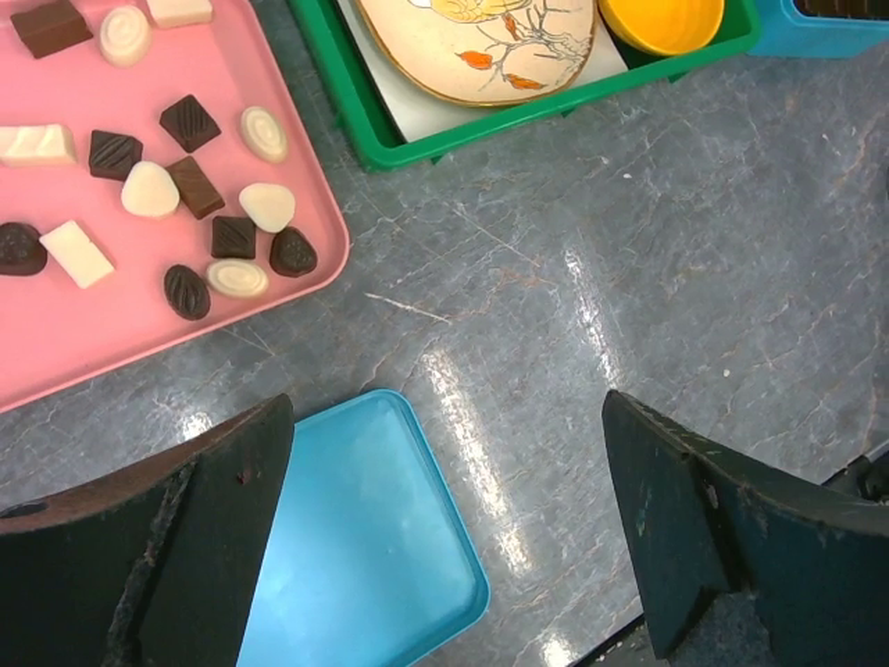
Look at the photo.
### In this photo, which way must the chocolate at <186, 118> travel vertically to reach the pink tray at <65, 334>: up or down?
down

### Going by the photo, to move the pink tray at <65, 334> to where the green bin at <320, 24> is, would you go right or left?
right

### The green bin at <320, 24> doesn't move. Which direction in the frame, up or down, does the pink tray at <65, 334> have to travel to reach it?
up

### The chocolate at <186, 118> left of the jaws? Answer yes or no.
Yes

